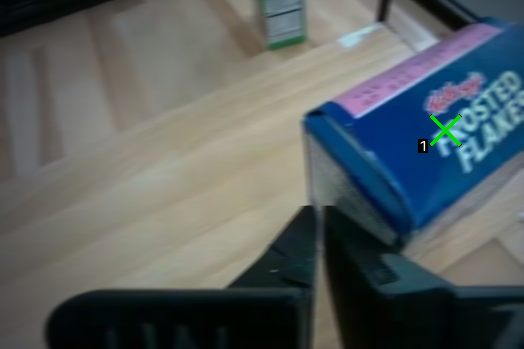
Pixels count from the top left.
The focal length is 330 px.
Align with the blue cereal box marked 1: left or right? Right
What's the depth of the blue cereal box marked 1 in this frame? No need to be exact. 8 centimeters
